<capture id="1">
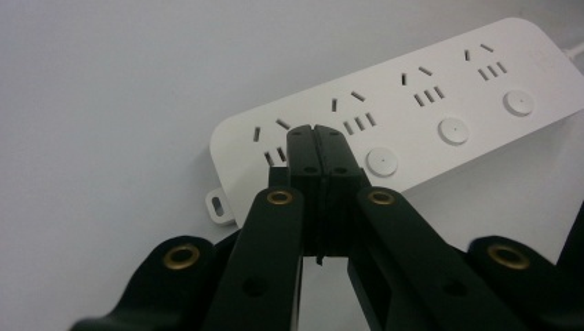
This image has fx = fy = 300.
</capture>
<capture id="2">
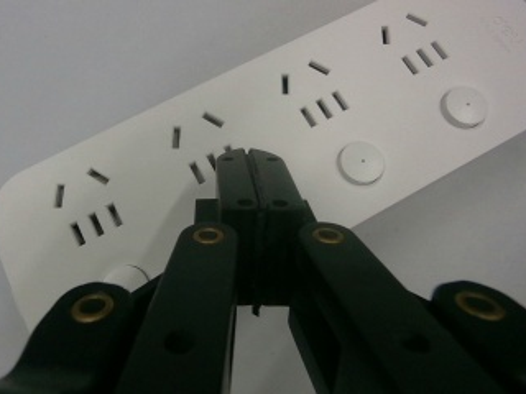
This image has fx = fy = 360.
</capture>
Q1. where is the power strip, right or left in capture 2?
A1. Right.

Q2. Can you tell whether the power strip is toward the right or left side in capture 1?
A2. Right.

